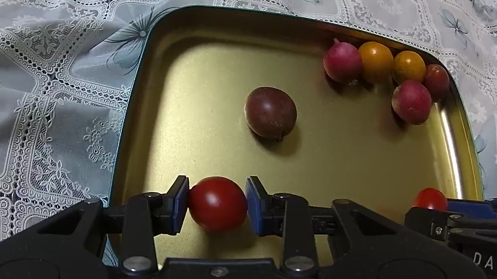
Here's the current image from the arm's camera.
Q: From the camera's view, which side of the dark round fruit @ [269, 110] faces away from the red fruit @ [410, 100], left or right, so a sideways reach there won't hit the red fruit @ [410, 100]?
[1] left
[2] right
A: 1
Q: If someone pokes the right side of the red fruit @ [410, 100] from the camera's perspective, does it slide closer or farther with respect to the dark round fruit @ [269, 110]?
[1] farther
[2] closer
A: 2
